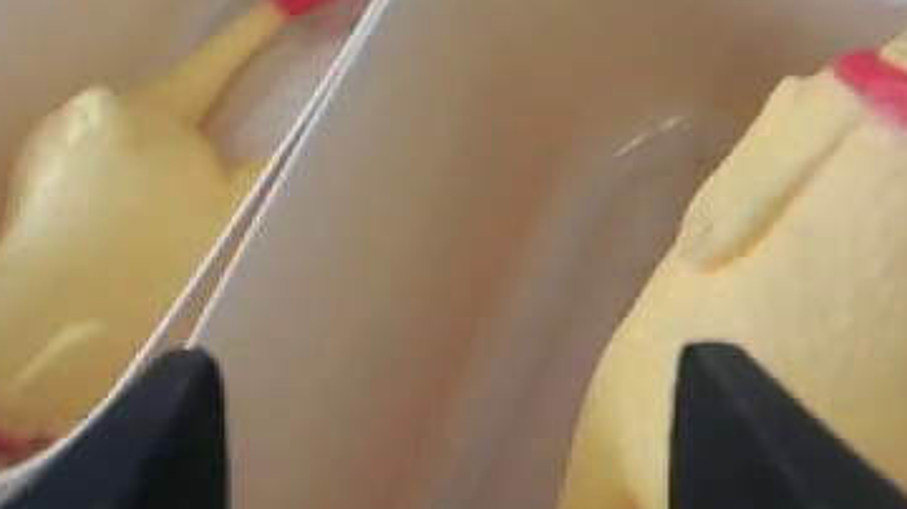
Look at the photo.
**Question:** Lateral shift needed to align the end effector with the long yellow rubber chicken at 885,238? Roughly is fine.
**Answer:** right by 0.09m

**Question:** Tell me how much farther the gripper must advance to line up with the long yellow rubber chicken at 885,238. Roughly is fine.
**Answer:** approximately 0.13m

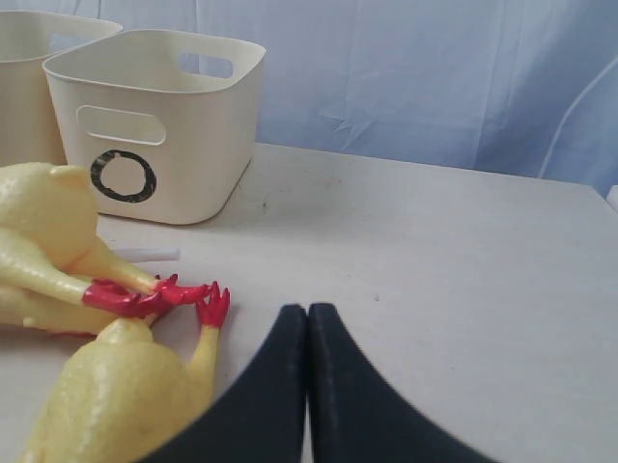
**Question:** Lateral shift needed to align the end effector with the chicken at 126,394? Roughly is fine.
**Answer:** left by 0.09m

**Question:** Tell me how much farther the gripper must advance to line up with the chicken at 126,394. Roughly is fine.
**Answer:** approximately 0.08m

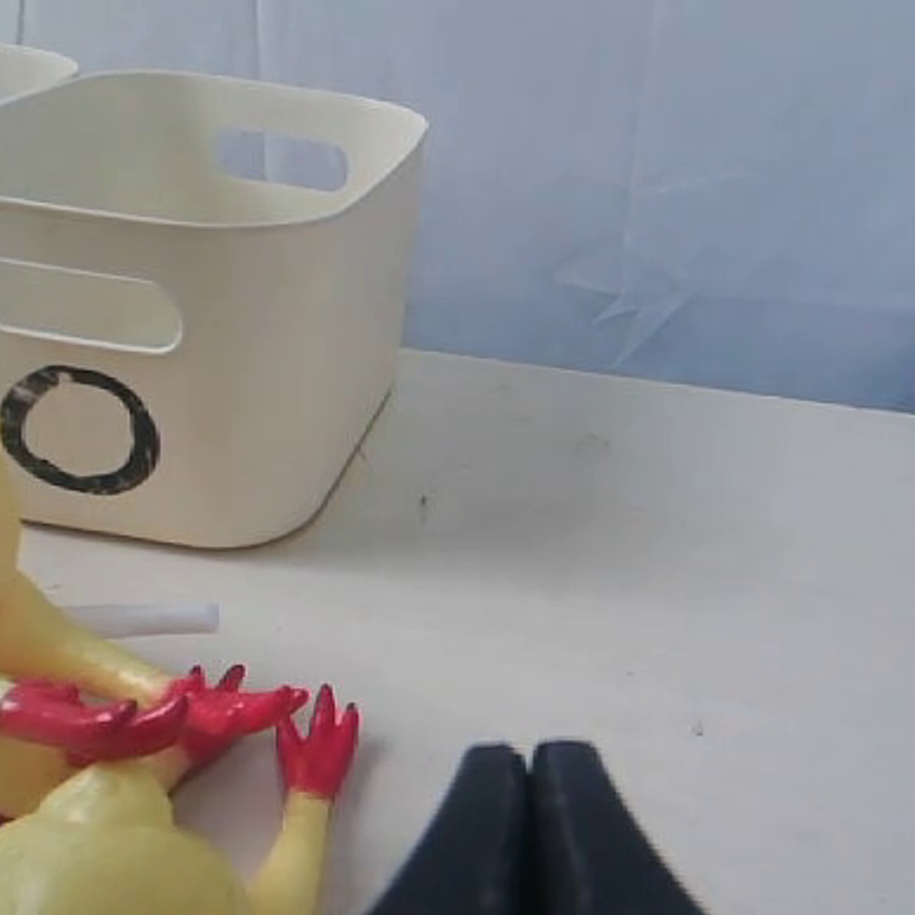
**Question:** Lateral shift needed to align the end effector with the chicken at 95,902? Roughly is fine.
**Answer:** left by 0.09m

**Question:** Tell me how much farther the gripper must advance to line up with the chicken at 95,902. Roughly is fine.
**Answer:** approximately 0.10m

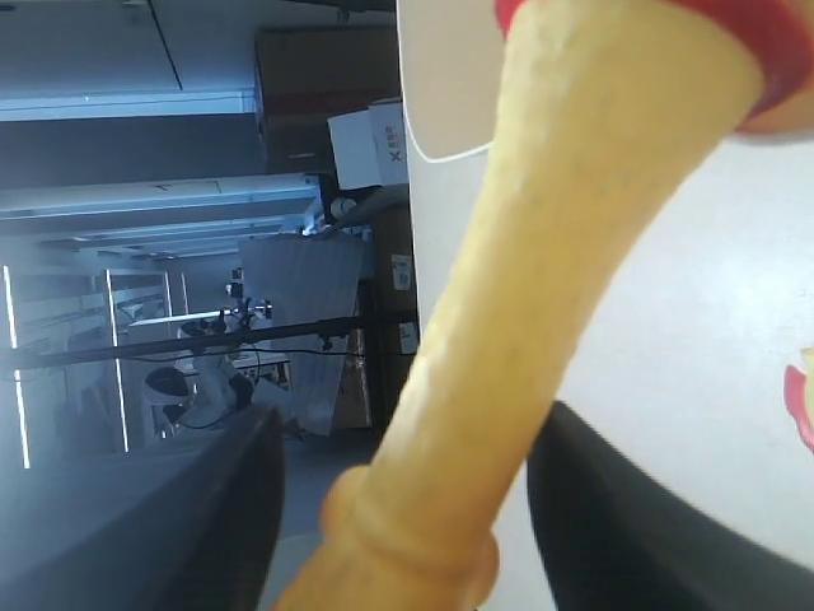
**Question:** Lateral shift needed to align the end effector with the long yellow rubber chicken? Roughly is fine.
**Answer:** right by 0.03m

